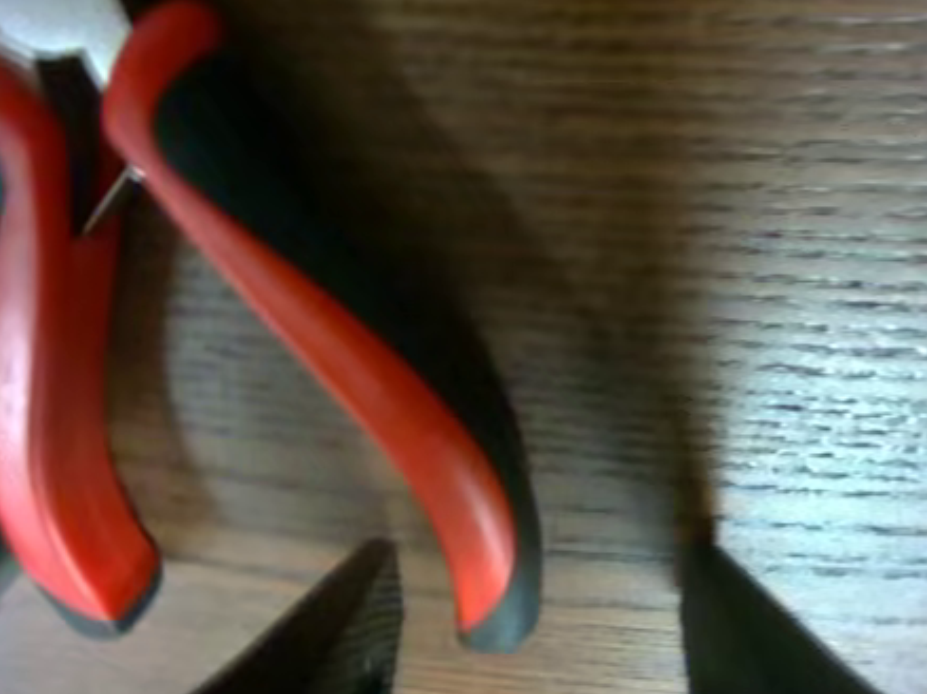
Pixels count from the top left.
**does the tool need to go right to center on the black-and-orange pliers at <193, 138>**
No.

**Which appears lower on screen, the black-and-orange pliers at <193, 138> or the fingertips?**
The fingertips.

